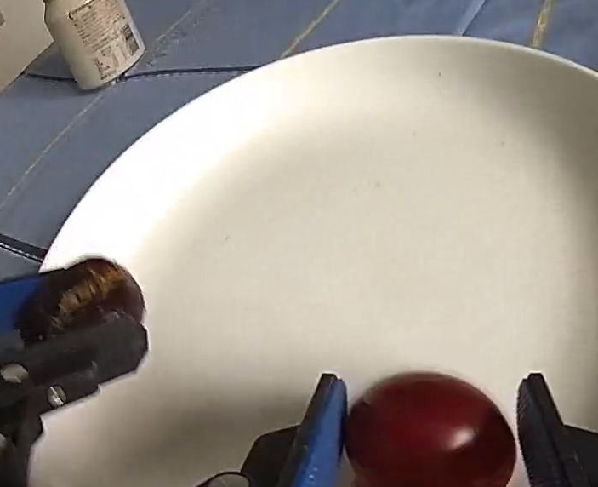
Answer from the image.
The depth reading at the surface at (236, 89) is 247 mm.
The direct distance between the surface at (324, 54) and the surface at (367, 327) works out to 140 mm.
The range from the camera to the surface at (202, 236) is 228 mm.
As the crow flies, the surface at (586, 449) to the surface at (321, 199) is 159 mm.
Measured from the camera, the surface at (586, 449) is 77 mm away.
